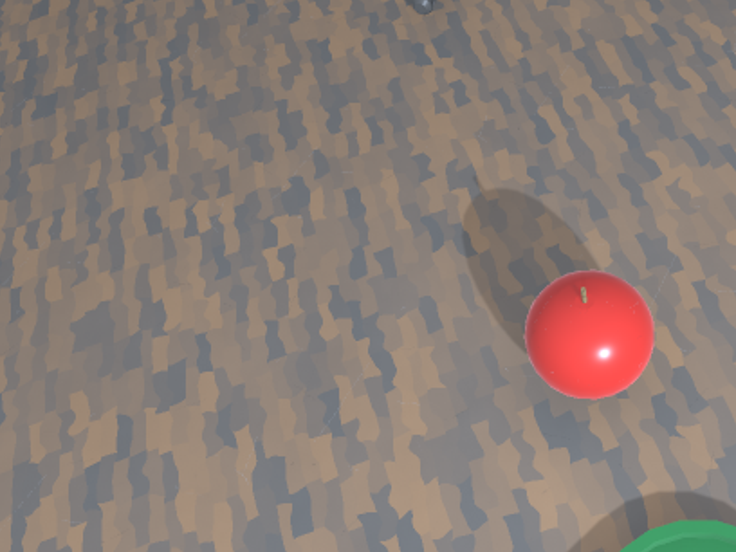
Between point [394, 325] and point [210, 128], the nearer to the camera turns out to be point [394, 325].
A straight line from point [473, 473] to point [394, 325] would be 110 millimeters long.
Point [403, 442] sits 419 millimeters from the camera.
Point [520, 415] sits 406 millimeters from the camera.
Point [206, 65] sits 677 millimeters from the camera.
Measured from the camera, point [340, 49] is 643 millimeters away.
